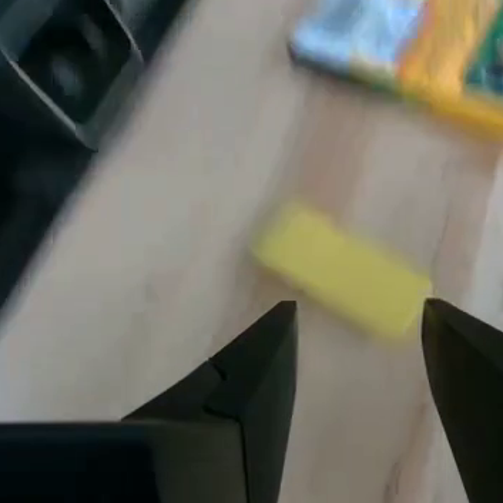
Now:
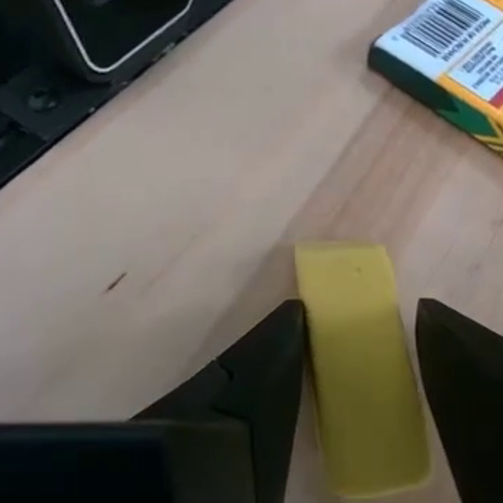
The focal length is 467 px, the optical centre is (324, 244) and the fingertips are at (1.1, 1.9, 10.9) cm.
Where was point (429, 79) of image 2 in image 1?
[340, 61]
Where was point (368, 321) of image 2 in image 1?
[337, 275]
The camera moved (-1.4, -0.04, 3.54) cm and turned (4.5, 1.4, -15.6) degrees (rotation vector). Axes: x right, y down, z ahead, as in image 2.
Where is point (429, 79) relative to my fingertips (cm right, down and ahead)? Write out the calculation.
Match in image 1: (340, 61)
Lens distortion: small
Without the rotation = (340, 61) rotated by (-4.5, -1.4, 15.6) degrees = (371, 111)
Disparity in x = 371 − 429 = -58 px
Pixels from centre = 371 − 324 = 47 px
Depth = (focal length × move right − pixels from centre × move ahead) / disparity = (467 × (-1.4) − 47 × 3.54) / (-58) = (-653.8 − 166.38) / (-58) = -820.18 / (-58) = 14.1 cm
Right of the camera = (x − centre x) × depth / focal length = (429 − 324) × 14.1 / 467 = 3.2 cm
Down from the camera = (y − centre y) × depth / focal length = (79 − 244) × 14.1 / 467 = -5.0 cm
Offset = (right, down, depth) − fingertips = (3.2, -5.0, 14.1) − (1.1, 1.9, 10.9) = (2.1, -6.9, 3.2) cm
Between the fingers? no
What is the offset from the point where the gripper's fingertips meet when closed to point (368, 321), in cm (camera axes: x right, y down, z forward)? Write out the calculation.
Match in image 1: (337, 275)
Lens distortion: small
Without the rotation = (337, 275) rotated by (-4.5, -1.4, 15.6) degrees = (312, 312)
Disparity in x = 312 − 368 = -56 px
Pixels from centre = 312 − 324 = -12 px
Depth = (focal length × move right − pixels from centre × move ahead) / disparity = (467 × (-1.4) − (-12) × 3.54) / (-56) = (-653.8 − (-42.48)) / (-56) = -611.32 / (-56) = 10.9 cm
Right of the camera = (x − centre x) × depth / focal length = (368 − 324) × 10.9 / 467 = 1.0 cm
Down from the camera = (y − centre y) × depth / focal length = (321 − 244) × 10.9 / 467 = 1.8 cm
Offset = (right, down, depth) − fingertips = (1.0, 1.8, 10.9) − (1.1, 1.9, 10.9) = (-0.1, -0.1, 0.0) cm
Between the fingers? yes
